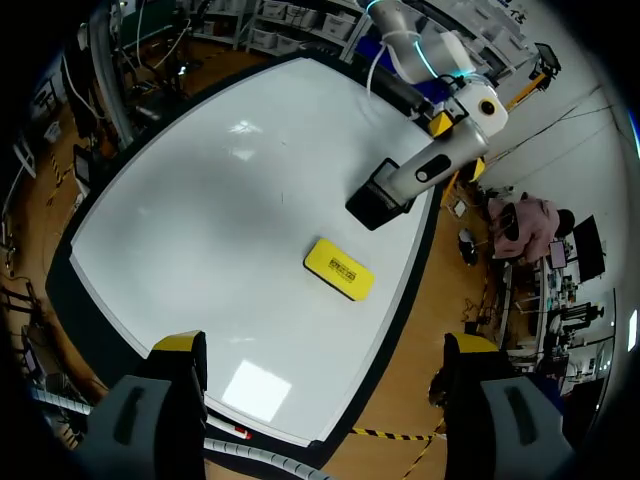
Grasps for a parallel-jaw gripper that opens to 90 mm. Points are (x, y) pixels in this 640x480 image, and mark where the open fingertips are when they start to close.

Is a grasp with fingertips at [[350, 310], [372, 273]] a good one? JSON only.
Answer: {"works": false, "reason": "off_balance"}

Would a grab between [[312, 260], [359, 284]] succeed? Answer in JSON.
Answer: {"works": false, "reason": "too_narrow"}

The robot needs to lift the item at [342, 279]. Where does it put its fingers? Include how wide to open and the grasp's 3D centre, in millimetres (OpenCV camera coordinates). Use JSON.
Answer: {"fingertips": [[322, 295], [349, 252]], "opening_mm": 87, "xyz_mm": [18, 44, 330]}

